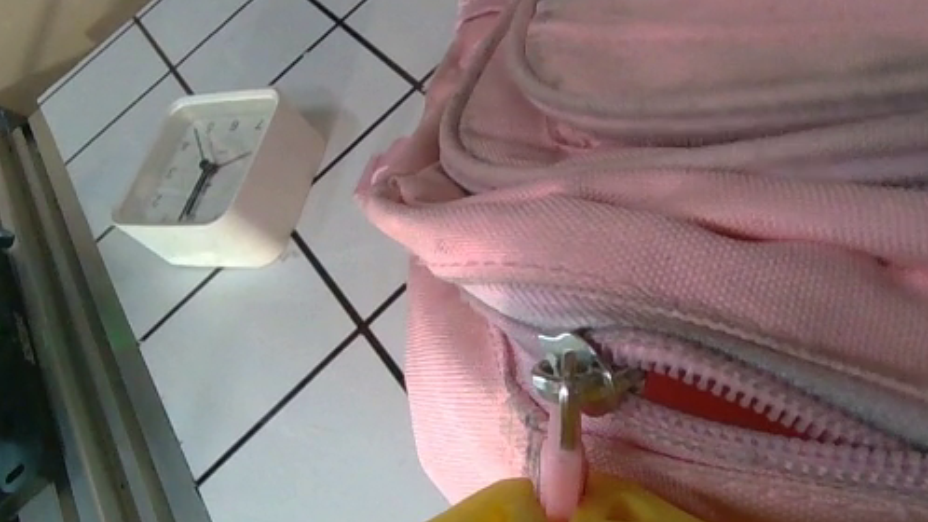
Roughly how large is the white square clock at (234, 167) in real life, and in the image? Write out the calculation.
Actual span ≈ 10.4 cm
Opposite edges: (181, 265), (276, 90)
Span in pixels = sqrt((276 - 181)^2 + (265 - 90)^2) = 199 px
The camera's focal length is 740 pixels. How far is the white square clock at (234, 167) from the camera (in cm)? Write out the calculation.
Depth = focal length * actual span / span in pixels = 740 * 10.4 / 199 = 38.7 cm
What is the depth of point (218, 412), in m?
0.334
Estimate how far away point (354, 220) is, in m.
0.361
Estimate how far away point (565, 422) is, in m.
0.085
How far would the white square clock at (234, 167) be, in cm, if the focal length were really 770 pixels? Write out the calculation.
Depth = focal length * actual span / span in pixels = 770 * 10.4 / 199 = 40.2 cm
